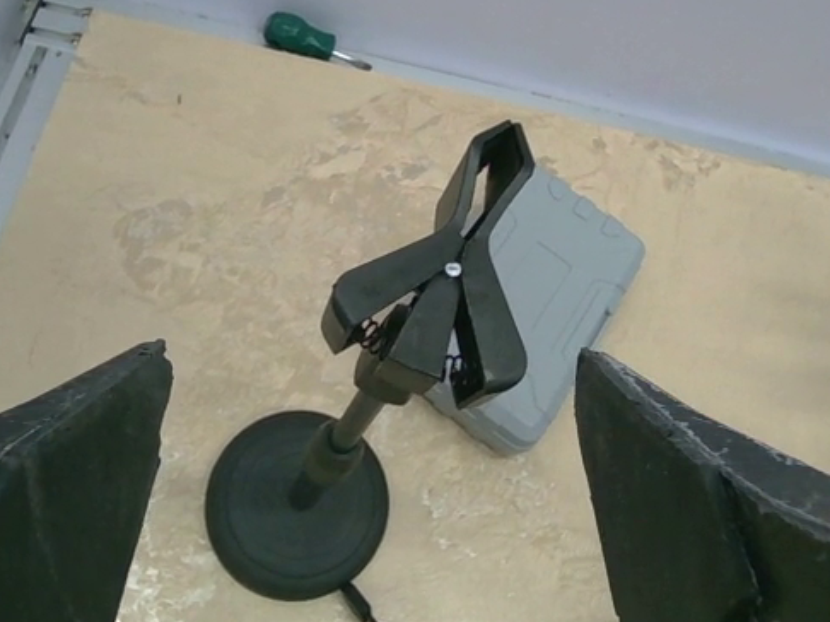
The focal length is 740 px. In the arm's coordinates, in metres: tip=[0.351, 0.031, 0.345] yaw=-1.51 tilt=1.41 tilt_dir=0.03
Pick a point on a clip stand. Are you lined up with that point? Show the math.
Clip stand: at (443, 289)
Spot straight below the gripper: (262, 581)
Error right in the picture: about 0.020 m
Error up in the picture: about 0.030 m
Picture right, in the arm's axes = (cos(yaw), sin(yaw)) = (cos(-1.51), sin(-1.51)) = (0.061, -0.998)
Picture up, in the arm's axes = (-sin(yaw), cos(yaw)) = (0.998, 0.061)
Move = error right * picture right + error up * picture up = 0.020 * (0.061, -0.998) + 0.030 * (0.998, 0.061) = (0.031, -0.018) m
Target = tip + move = (0.351, 0.031) + (0.031, -0.018) = (0.382, 0.013) m
Length of the move = sqrt(0.031^2 + (-0.018)^2) = 0.036 m
Lined up (within 0.02 m)? 0.036 >= 0.02, so no
